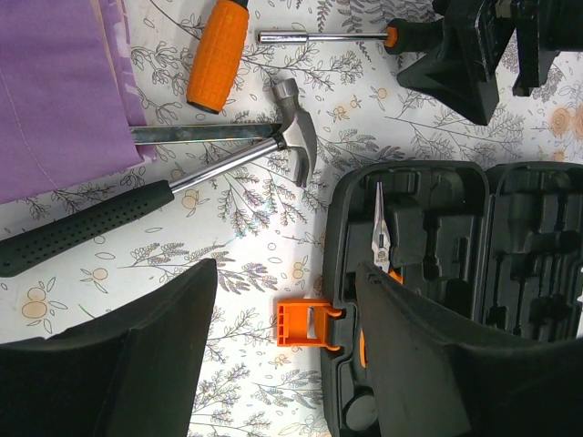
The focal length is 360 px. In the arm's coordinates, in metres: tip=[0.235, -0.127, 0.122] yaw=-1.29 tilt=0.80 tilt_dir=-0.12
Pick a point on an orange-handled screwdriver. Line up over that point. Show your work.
Orange-handled screwdriver: pixel (219, 52)
Spot straight below the gripper: (227, 225)
Offset right in the image ≈ -0.009 m
Offset up in the image ≈ 0.108 m
Image right, in the arm's axes = (cos(yaw), sin(yaw)) = (cos(-1.29), sin(-1.29)) = (0.277, -0.961)
Image up, in the arm's axes = (-sin(yaw), cos(yaw)) = (0.961, 0.277)
Move = offset right * image right + offset up * image up = -0.009 * (0.277, -0.961) + 0.108 * (0.961, 0.277) = (0.101, 0.039) m
Target = tip + move = (0.235, -0.127) + (0.101, 0.039) = (0.336, -0.088) m
Length of the move = sqrt(0.101^2 + 0.039^2) = 0.108 m
Lined up before the move (within 0.02 m)? 0.108 >= 0.02, so no
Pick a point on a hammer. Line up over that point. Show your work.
Hammer: pixel (31, 248)
Spot straight below the gripper: (227, 225)
Offset right in the image ≈ -0.116 m
Offset up in the image ≈ -0.004 m
Image right, in the arm's axes = (cos(yaw), sin(yaw)) = (cos(-1.29), sin(-1.29)) = (0.277, -0.961)
Image up, in the arm's axes = (-sin(yaw), cos(yaw)) = (0.961, 0.277)
Move = offset right * image right + offset up * image up = -0.116 * (0.277, -0.961) + (-0.004) * (0.961, 0.277) = (-0.036, 0.110) m
Target = tip + move = (0.235, -0.127) + (-0.036, 0.110) = (0.199, -0.017) m
Length of the move = sqrt((-0.036)^2 + 0.110^2) = 0.116 m
Lined up before the move (within 0.02 m)? 0.116 >= 0.02, so no
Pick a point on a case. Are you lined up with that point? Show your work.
Case: pixel (486, 243)
Spot straight below the gripper: (227, 225)
Offset right in the image ≈ 0.220 m
Offset up in the image ≈ -0.024 m
Image right, in the arm's axes = (cos(yaw), sin(yaw)) = (cos(-1.29), sin(-1.29)) = (0.277, -0.961)
Image up, in the arm's axes = (-sin(yaw), cos(yaw)) = (0.961, 0.277)
Move = offset right * image right + offset up * image up = 0.220 * (0.277, -0.961) + (-0.024) * (0.961, 0.277) = (0.038, -0.218) m
Target = tip + move = (0.235, -0.127) + (0.038, -0.218) = (0.273, -0.345) m
Length of the move = sqrt(0.038^2 + (-0.218)^2) = 0.221 m
Lined up (within 0.02 m)? 0.221 >= 0.02, so no
